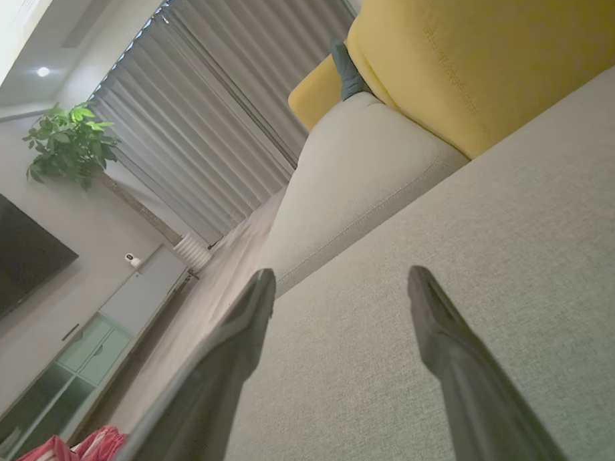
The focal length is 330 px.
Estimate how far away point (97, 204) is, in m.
3.210
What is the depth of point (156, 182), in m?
3.982
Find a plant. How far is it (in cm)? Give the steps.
Pixel: (70, 141)
Endpoints: (36, 181), (98, 117)
Span in the image = sqrt((98 - 36)^2 + (181 - 117)^2) = 89 px
True span ≈ 81.8 cm
Distance = focal length * true span / span in the image = 330 * 81.8 / 89 = 303.3 cm
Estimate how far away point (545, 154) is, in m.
0.316
